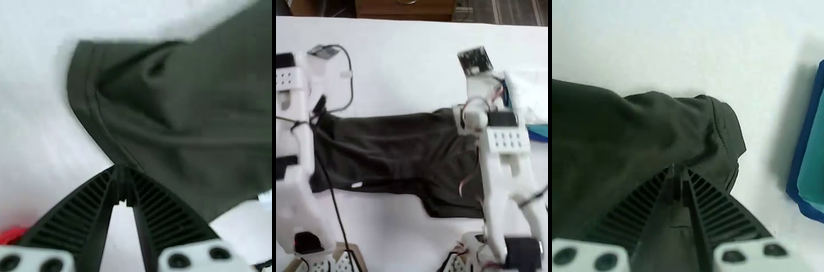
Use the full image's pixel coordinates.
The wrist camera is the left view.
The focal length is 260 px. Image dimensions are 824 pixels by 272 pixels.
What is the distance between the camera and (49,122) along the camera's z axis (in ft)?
0.613

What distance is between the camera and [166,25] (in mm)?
158

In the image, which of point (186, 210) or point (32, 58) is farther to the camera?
point (32, 58)

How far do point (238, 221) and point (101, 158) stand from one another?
0.450ft

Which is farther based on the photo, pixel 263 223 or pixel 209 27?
pixel 263 223

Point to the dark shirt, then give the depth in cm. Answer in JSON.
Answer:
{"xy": [212, 113], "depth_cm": 18.1}

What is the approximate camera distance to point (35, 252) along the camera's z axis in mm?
74

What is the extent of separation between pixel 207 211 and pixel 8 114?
171 millimetres

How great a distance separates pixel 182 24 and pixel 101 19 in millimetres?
50

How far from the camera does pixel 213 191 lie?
20.4 cm

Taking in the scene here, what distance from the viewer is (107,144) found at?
0.621ft

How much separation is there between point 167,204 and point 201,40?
0.364ft

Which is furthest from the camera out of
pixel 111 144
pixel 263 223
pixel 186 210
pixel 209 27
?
pixel 263 223

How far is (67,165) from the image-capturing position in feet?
0.667

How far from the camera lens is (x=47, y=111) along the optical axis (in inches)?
7.21

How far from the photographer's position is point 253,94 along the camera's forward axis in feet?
0.579

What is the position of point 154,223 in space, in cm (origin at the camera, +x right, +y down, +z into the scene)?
(0.6, 3.1, 9.0)

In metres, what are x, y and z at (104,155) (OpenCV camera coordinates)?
(-0.025, 0.015, 0.200)
